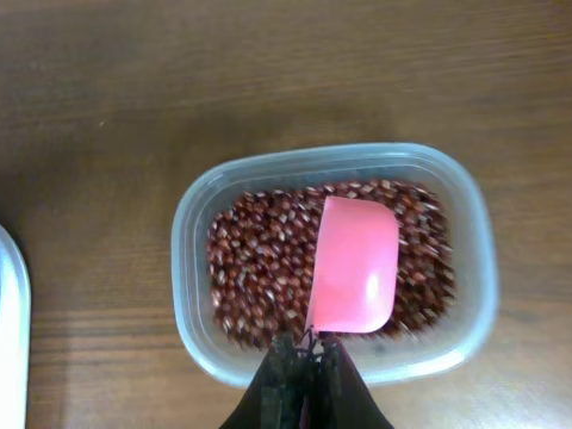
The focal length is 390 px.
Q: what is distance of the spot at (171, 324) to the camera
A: About 0.271 metres.
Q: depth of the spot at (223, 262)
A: About 0.221 metres.
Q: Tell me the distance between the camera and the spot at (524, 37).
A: About 0.269 metres.
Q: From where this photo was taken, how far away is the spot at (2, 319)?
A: About 0.259 metres.
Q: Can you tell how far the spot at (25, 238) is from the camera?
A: About 0.294 metres.
